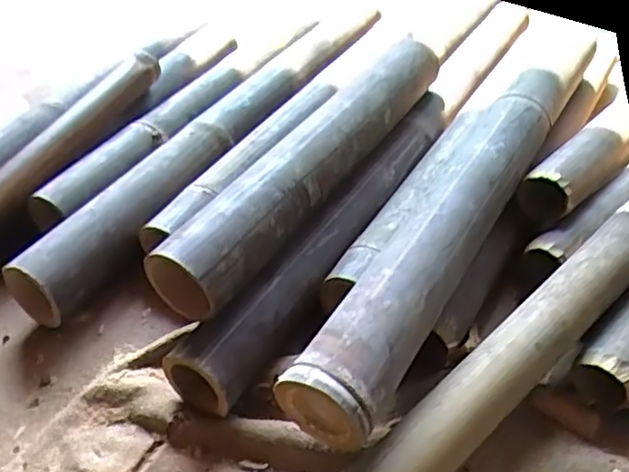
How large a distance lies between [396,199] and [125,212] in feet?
0.96

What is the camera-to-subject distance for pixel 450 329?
1.828ft

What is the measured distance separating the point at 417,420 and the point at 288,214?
0.22m

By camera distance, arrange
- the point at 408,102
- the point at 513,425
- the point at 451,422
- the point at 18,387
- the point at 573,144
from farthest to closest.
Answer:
the point at 408,102 > the point at 573,144 > the point at 18,387 > the point at 513,425 > the point at 451,422

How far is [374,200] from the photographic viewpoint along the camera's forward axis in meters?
0.68

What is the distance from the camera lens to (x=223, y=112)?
0.83 m

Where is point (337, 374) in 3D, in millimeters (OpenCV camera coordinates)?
(16, 96, 438)

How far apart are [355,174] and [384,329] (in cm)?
25.2

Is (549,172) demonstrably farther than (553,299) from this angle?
Yes

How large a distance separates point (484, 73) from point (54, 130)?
0.57m

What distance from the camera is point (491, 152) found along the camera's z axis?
0.63 m

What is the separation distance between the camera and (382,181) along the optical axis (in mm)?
700

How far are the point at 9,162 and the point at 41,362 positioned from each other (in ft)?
0.82

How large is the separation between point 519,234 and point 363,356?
0.28 m

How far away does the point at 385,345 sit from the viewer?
0.46m

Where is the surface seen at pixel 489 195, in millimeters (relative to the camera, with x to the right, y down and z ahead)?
(164, -38, 591)

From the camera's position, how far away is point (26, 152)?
73.7 cm

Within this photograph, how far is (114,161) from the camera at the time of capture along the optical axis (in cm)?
76.3

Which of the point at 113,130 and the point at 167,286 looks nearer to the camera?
the point at 167,286

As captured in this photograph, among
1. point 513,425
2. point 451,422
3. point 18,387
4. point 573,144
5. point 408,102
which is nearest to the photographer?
point 451,422

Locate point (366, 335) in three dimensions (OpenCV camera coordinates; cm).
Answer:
(3.8, 7.3, 46.3)

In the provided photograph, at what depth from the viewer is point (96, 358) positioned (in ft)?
2.04
